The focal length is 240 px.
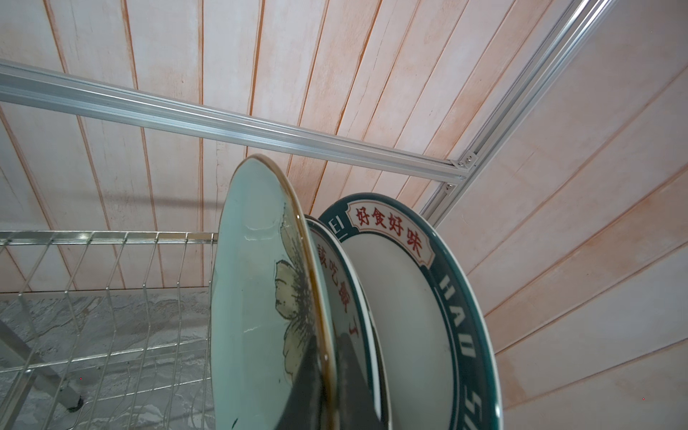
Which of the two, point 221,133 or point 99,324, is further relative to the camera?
point 99,324

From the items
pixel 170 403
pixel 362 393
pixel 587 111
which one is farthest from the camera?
pixel 170 403

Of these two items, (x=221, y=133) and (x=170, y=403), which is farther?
(x=170, y=403)

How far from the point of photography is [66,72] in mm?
281

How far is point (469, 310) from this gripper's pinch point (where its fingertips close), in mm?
67

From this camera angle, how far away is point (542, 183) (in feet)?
1.286

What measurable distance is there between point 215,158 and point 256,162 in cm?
28.1

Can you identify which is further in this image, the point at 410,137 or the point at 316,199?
the point at 316,199

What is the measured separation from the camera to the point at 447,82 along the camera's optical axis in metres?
0.391

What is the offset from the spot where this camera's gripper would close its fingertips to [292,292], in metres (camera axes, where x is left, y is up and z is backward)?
(0.018, 0.009, -0.036)

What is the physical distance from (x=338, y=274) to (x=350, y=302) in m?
0.015

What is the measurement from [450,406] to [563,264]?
392mm

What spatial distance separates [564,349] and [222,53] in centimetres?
61.9

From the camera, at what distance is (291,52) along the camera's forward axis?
32.2 centimetres

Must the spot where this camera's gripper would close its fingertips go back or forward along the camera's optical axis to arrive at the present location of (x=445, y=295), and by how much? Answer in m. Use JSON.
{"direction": "forward", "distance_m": 0.027}

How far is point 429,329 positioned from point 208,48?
1.195 feet

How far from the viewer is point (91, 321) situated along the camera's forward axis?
43.2cm

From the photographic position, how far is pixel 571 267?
0.356 meters

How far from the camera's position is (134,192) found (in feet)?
1.280

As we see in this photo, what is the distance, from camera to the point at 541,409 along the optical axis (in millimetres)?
375

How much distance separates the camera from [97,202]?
38.5 centimetres

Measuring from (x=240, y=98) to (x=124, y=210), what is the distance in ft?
0.890

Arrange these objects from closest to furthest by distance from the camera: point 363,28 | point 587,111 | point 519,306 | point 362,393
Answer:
point 362,393 → point 363,28 → point 587,111 → point 519,306

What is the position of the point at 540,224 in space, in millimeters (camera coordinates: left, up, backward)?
(-348, -20, -391)

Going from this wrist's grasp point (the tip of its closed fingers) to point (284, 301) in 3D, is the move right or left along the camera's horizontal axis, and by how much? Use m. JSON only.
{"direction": "left", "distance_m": 0.024}

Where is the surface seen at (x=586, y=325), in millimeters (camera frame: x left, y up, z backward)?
(-365, -150, -338)

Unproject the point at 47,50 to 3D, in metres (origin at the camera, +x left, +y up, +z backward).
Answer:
(0.310, 0.168, -0.266)
